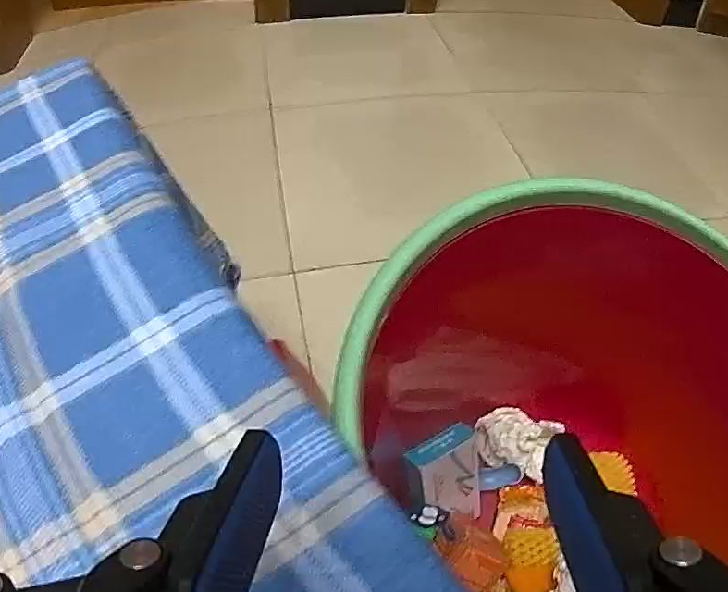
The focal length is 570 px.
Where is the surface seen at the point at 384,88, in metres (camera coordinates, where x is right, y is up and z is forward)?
(0.042, 0.498, 1.304)

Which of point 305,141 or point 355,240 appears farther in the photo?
point 305,141

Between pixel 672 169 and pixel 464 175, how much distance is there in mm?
524

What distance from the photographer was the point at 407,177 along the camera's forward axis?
1.101 metres

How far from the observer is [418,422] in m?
0.372

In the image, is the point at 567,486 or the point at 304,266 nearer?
the point at 567,486

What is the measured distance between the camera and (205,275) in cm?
21.0

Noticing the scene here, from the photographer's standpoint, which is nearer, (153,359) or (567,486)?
(567,486)

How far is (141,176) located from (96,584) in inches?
8.36

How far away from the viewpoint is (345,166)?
1117mm

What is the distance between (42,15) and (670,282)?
2.150 meters

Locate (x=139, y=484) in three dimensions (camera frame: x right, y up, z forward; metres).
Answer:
(-0.069, -0.056, 0.157)

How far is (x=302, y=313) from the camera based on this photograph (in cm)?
89.2

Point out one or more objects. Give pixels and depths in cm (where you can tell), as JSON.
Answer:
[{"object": "white crumpled tissue", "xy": [518, 439], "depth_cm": 42.1}, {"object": "little green toy", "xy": [425, 514]}, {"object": "red bin", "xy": [658, 351], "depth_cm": 32.8}]

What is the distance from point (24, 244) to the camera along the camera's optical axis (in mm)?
218

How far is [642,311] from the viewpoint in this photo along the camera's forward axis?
0.316 metres

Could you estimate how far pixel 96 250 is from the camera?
0.216 meters
